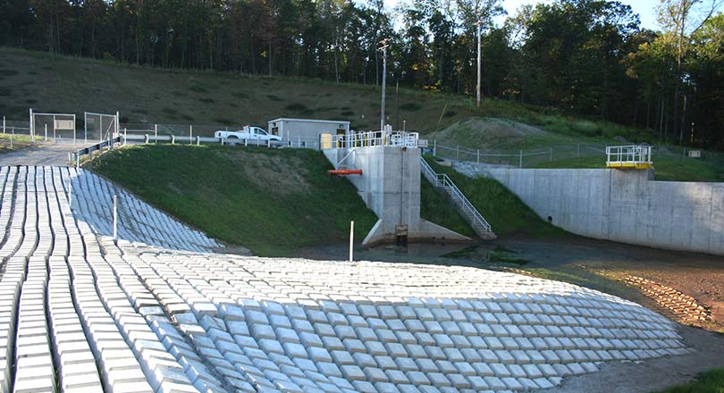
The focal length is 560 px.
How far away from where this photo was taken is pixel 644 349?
13.3 metres

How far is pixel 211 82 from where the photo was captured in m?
69.8

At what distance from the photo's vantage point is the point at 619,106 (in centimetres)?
6694

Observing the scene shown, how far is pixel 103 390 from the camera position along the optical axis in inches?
197

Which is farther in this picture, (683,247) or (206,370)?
(683,247)

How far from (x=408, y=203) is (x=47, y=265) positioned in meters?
21.9

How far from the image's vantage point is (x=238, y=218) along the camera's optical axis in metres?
26.0

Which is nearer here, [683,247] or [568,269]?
[568,269]

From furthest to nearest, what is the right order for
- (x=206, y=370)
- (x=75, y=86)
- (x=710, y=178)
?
(x=75, y=86) → (x=710, y=178) → (x=206, y=370)

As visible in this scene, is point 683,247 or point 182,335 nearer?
point 182,335

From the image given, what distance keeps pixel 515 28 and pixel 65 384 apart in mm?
79976

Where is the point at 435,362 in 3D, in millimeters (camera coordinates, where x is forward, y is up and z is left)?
(9438, -2798, -1244)

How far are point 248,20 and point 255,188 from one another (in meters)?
52.1

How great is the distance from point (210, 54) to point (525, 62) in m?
41.6

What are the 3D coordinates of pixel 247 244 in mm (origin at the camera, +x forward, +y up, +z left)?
(23812, -2036, 4890)

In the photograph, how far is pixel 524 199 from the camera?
34.6 m

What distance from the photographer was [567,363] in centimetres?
1147

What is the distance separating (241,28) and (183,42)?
808 cm

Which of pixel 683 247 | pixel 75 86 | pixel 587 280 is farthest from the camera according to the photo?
pixel 75 86

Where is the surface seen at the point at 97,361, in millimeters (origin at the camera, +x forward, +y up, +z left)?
(5691, -1678, 2688)

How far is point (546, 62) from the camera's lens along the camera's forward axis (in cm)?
6650

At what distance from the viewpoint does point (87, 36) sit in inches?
2997

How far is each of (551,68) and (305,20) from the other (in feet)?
113
